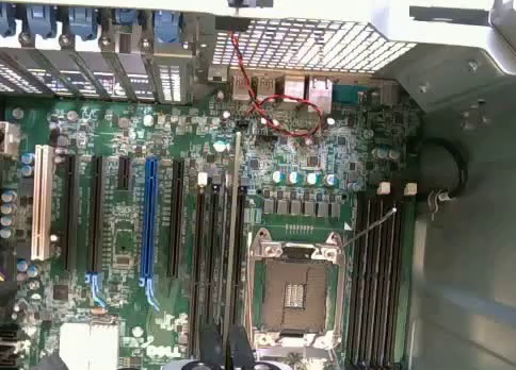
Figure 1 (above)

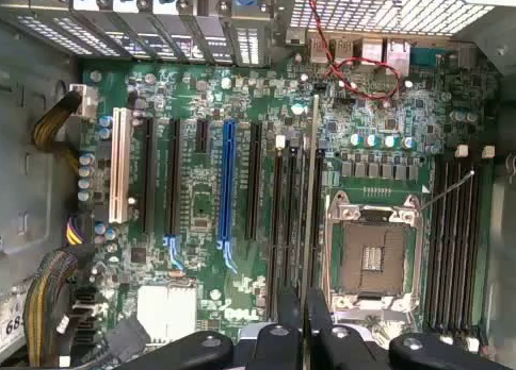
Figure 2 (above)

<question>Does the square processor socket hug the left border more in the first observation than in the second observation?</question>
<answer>Yes</answer>
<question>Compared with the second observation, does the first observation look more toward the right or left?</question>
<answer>Right</answer>
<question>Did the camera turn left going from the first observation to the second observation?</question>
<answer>Yes</answer>
